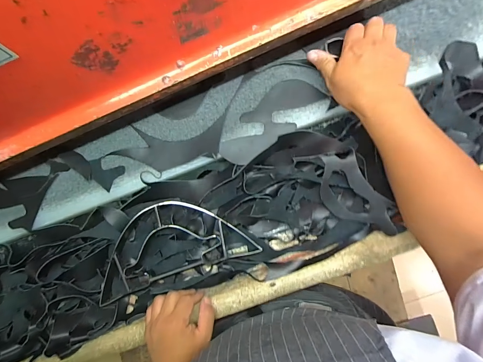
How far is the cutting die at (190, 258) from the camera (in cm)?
44.6
